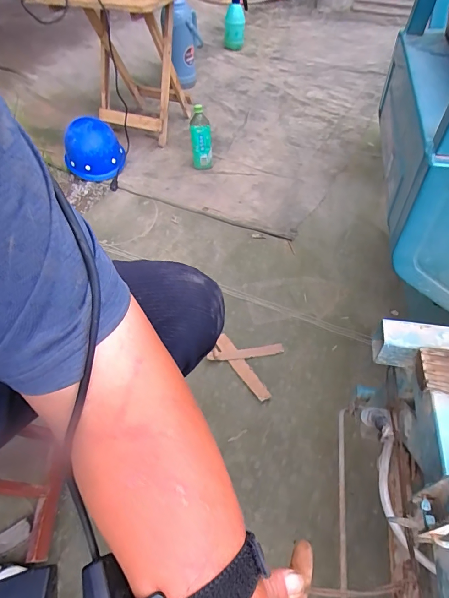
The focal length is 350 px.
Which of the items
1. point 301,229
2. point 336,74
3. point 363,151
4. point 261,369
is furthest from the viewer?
point 336,74

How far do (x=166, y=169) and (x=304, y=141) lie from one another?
1.971 feet

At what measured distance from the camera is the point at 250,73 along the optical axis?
215.7 centimetres

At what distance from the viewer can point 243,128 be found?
5.459ft

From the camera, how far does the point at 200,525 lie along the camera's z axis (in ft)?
0.645

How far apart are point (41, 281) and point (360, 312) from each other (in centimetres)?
87.0

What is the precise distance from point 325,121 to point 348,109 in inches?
6.75

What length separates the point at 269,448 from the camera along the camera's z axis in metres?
0.703

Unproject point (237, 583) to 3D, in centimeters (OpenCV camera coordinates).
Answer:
(0.7, 15.4, 19.1)

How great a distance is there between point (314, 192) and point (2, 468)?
1.184 meters

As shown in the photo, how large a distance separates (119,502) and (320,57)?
8.182 ft

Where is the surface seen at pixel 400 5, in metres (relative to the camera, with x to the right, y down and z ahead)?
(1.027, -1.714, 2.061)

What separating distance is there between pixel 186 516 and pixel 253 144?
5.185 feet

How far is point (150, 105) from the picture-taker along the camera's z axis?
186.2cm

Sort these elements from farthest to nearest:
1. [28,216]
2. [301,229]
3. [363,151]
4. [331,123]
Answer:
[331,123] → [363,151] → [301,229] → [28,216]

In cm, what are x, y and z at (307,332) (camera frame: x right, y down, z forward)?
(20.9, 8.5, 89.2)

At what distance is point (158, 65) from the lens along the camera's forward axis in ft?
7.265

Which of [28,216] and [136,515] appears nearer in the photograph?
[28,216]

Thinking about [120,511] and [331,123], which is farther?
[331,123]

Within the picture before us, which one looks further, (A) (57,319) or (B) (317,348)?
(B) (317,348)

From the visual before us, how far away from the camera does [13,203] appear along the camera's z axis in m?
0.162

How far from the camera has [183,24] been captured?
1972 mm

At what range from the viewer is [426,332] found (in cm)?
33.3
